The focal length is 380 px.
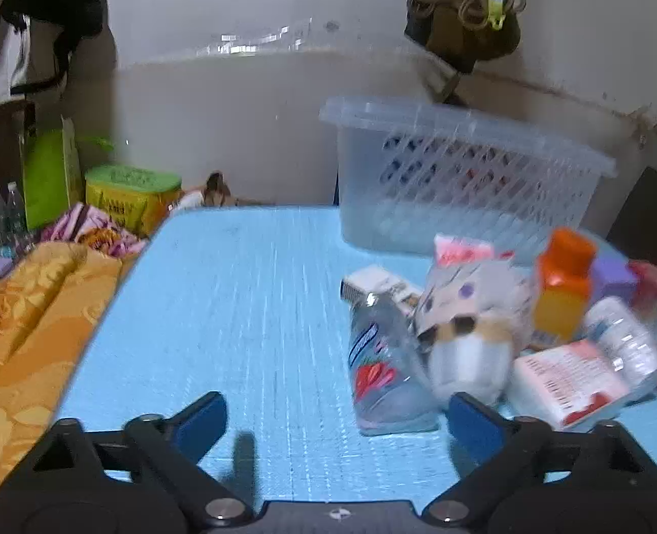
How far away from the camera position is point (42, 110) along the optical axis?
2.877ft

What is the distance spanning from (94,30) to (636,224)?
5.851ft

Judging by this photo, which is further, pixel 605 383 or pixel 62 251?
pixel 62 251

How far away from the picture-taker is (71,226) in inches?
29.23

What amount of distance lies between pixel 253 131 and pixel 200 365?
91.1 cm

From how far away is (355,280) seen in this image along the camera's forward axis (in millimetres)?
260

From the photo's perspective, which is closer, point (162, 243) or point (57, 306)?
point (162, 243)

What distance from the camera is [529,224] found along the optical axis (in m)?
0.313

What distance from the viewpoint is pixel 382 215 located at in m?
0.317

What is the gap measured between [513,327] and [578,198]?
21.5 centimetres

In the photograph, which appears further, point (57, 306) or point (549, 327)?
point (57, 306)

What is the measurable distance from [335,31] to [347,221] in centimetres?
80.0

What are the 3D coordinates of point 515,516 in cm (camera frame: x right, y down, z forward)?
(3.2, 4.2, 4.8)

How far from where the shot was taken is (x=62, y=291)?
0.625 m

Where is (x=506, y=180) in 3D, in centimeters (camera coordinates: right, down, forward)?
(14.8, -7.6, 28.8)

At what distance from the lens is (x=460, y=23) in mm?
656

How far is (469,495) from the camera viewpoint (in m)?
0.058

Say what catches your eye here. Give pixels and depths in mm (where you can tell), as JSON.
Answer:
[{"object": "blue bench", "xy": [245, 306], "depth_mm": 254}, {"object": "cream plush toy", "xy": [471, 336], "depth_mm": 166}, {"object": "clear pouch", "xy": [385, 362]}]
